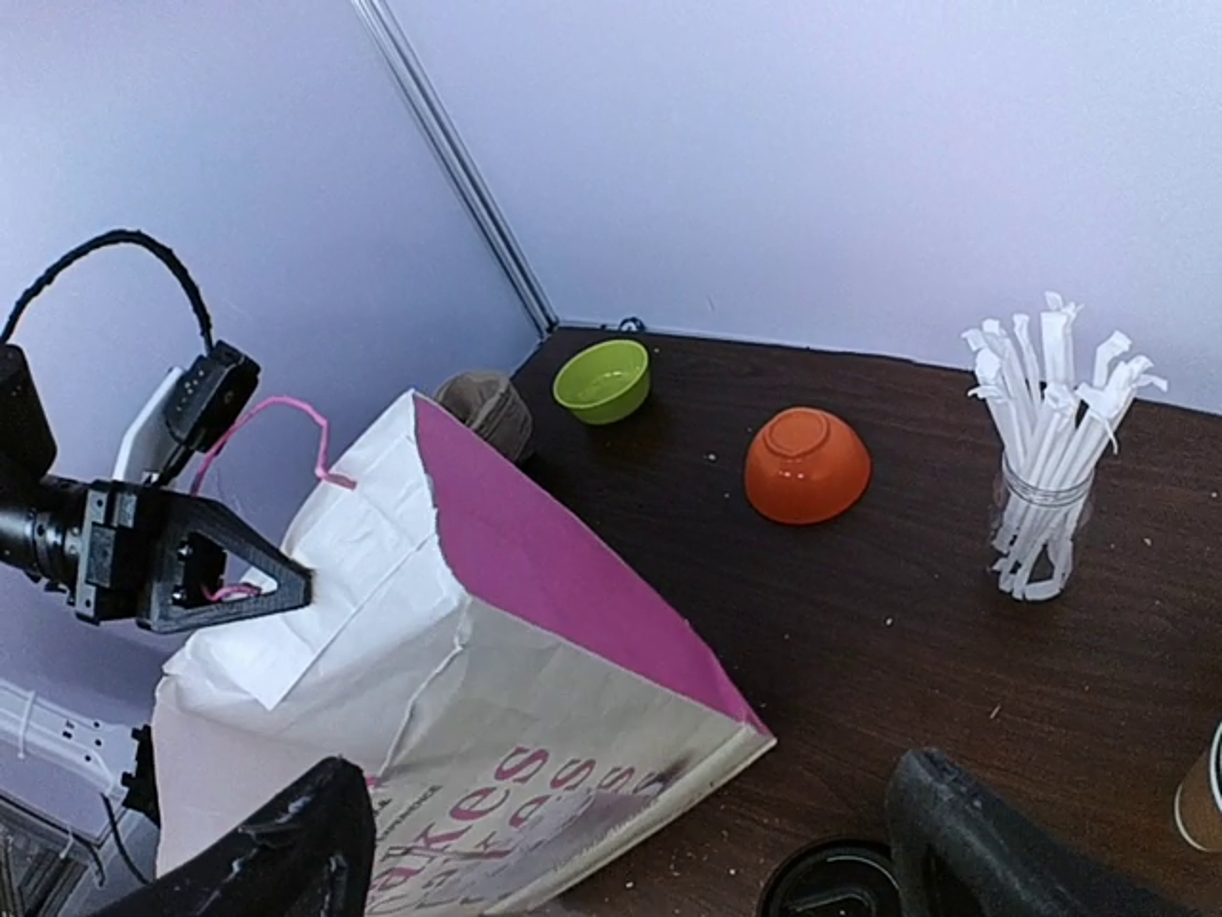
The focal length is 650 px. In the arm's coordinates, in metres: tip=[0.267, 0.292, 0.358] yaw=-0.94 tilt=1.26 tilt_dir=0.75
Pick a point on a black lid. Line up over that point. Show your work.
Black lid: pixel (842, 877)
Going straight down, the gripper lands: below the image
Gap right in the image: about 0.017 m
Gap up in the image: about 0.018 m
Image right, in the arm's axes = (cos(yaw), sin(yaw)) = (cos(-0.94), sin(-0.94)) = (0.590, -0.808)
Image up, in the arm's axes = (-sin(yaw), cos(yaw)) = (0.808, 0.590)
Move = gap right * image right + gap up * image up = 0.017 * (0.590, -0.808) + 0.018 * (0.808, 0.590) = (0.025, -0.003) m
New position = tip + move = (0.267, 0.292) + (0.025, -0.003) = (0.292, 0.289) m
Length of the move = sqrt(0.025^2 + (-0.003)^2) = 0.025 m
Already lined up (within 0.02 m)? 0.025 >= 0.02, so no
